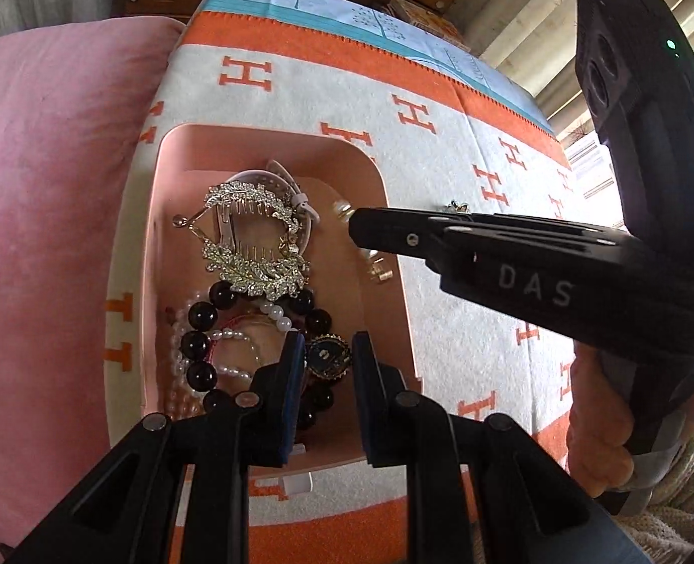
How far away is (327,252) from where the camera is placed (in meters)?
0.20

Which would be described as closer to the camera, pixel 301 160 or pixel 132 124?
pixel 301 160

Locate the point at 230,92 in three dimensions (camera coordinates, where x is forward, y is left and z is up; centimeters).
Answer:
(20.3, 9.3, 15.2)

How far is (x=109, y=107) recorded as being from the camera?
268 mm

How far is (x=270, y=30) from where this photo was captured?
0.24 meters

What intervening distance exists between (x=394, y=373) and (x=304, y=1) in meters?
0.45

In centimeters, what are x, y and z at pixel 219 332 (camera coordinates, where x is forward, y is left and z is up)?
(14.9, 6.5, -2.7)

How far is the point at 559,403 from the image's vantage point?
27.1 cm

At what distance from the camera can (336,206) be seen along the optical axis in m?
0.21

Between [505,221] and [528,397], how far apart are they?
0.711 ft

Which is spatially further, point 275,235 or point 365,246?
point 275,235

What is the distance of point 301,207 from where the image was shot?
177mm

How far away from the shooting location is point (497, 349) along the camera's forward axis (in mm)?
245

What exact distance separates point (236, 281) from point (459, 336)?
17.4 centimetres

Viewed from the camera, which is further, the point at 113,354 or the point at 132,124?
the point at 132,124

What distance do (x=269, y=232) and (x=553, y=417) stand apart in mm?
343

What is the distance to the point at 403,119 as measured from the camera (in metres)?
0.27

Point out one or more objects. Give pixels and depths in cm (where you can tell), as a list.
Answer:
- pearl strand (277, 317)
- dark round brooch (330, 356): 13.0 cm
- black bead bracelet (201, 315)
- pink tray (390, 262)
